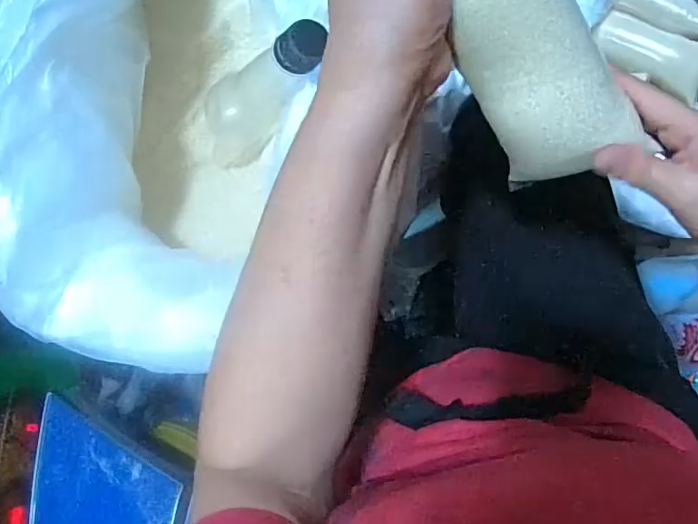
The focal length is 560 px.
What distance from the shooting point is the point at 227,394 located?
10.08 inches

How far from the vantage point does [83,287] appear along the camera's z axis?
330mm

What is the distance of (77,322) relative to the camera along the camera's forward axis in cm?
33.0

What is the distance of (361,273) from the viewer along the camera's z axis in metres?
0.253

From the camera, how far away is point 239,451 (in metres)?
0.256

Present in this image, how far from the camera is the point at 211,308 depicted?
309mm

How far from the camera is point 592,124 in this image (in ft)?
0.808
